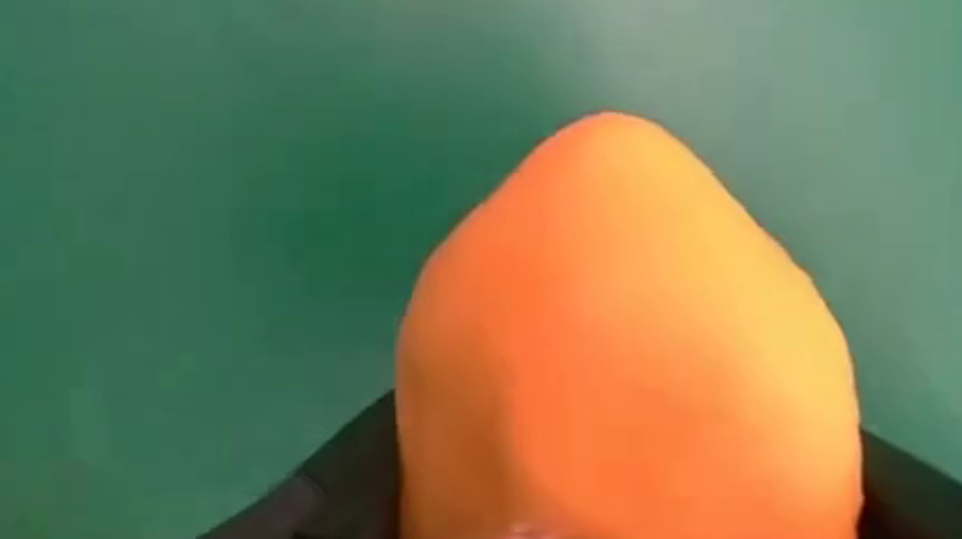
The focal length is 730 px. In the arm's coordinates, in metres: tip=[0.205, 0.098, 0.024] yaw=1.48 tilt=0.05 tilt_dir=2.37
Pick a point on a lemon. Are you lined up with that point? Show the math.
Lemon: pixel (621, 492)
Spot straight below the gripper: (629, 418)
Error right in the picture ≈ -0.005 m
Error up in the picture ≈ 0.012 m (as if seen from straight overhead; perspective puts the point's pixel below the landing spot)
Picture right, in the arm's axes = (cos(yaw), sin(yaw)) = (cos(1.48), sin(1.48)) = (0.091, 0.996)
Picture up, in the arm's axes = (-sin(yaw), cos(yaw)) = (-0.996, 0.091)
Move = error right × picture right + error up × picture up = -0.005 × (0.091, 0.996) + 0.012 × (-0.996, 0.091) = (-0.012, -0.004) m
Target = tip + move = (0.205, 0.098) + (-0.012, -0.004) = (0.193, 0.094) m
Length of the move = √((-0.012)² + (-0.004)²) = 0.013 m
Lined up (within 0.02 m)? 0.013 < 0.02, so yes
